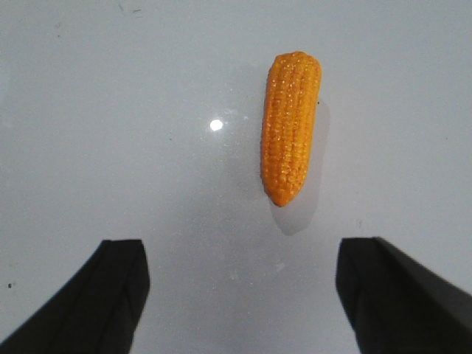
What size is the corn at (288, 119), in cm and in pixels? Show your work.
Real size ≈ 13.2 cm
Opposite edges: (276, 204), (298, 51)
Apparent size = √((298 − 276)² + (204 − 51)²) = 155 px
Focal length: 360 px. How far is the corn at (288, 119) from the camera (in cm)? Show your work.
Depth = focal length × real size / apparent size = 360 × 13.2 / 155 = 30.7 cm
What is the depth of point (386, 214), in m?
0.286
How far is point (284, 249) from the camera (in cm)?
28.4
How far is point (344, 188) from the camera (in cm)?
29.9
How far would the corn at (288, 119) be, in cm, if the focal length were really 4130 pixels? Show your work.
Depth = focal length × real size / apparent size = 4130 × 13.2 / 155 = 351.7 cm
